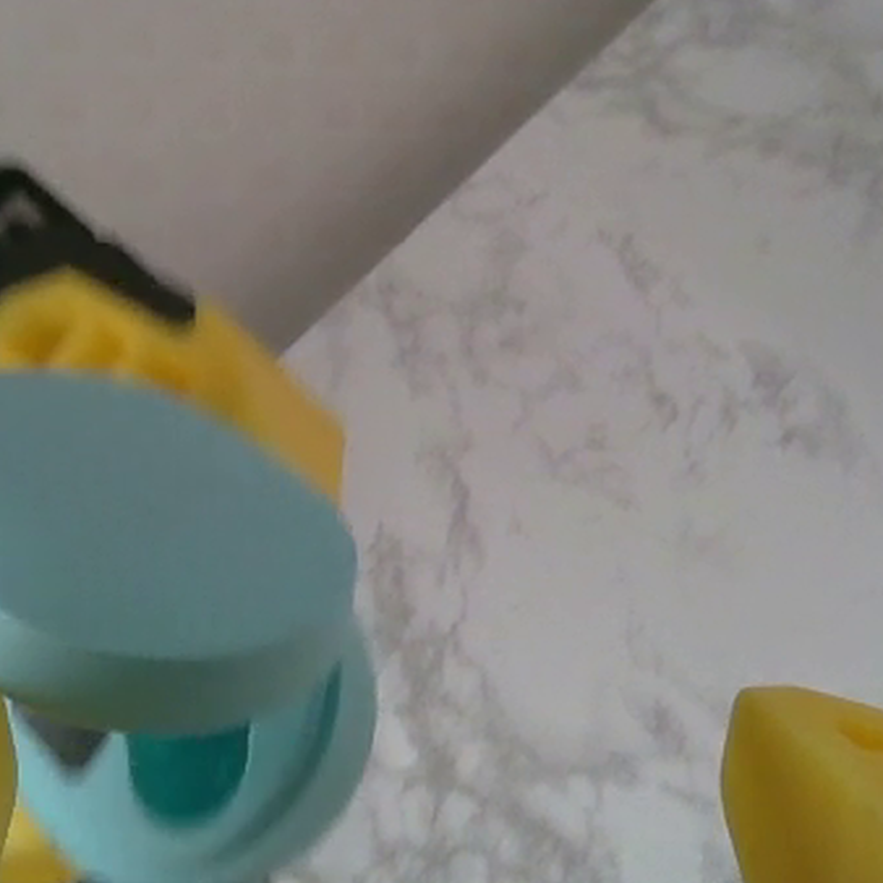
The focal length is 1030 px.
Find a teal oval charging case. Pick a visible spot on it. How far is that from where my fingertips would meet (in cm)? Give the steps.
Where the fingertips would meet: pixel (367, 726), depth ≈ 9.3 cm
Teal oval charging case: pixel (111, 560), depth ≈ 9.2 cm
Forward = object depth - fingertip depth = 9.2 - 9.3 = -0.1 cm
Right of the fingertips ≈ -2.3 cm
Down from the fingertips ≈ -1.5 cm
Total distance = √(forward² + right² + down²) = √((-0.1)² + (-2.3)² + (-1.5)²) = 2.7 cm
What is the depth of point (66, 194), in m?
0.714
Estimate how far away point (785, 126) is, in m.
0.610
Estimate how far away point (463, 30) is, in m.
0.777
